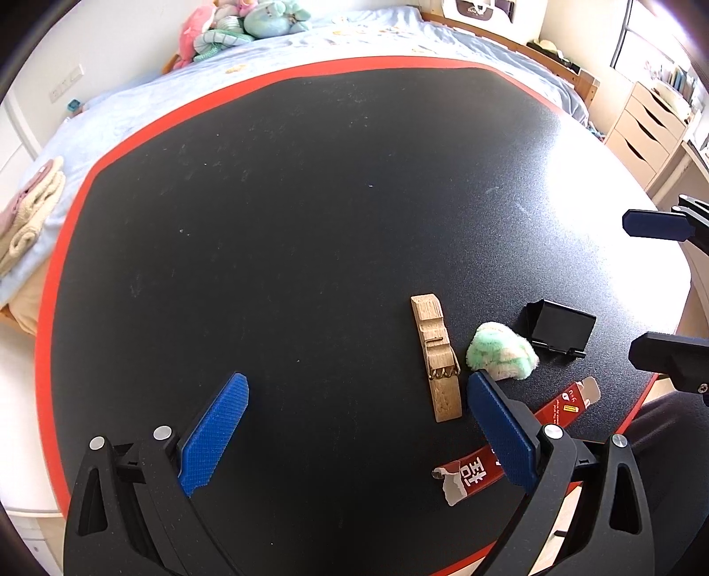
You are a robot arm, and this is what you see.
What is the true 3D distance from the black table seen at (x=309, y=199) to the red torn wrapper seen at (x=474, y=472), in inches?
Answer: 6.5 in
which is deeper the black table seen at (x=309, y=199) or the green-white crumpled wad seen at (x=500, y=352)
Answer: the black table
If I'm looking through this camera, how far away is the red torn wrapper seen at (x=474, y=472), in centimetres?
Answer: 8.2 cm
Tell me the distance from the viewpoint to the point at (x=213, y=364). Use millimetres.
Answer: 115 mm
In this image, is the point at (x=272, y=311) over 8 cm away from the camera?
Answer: yes
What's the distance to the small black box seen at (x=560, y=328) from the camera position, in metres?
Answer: 0.109 m
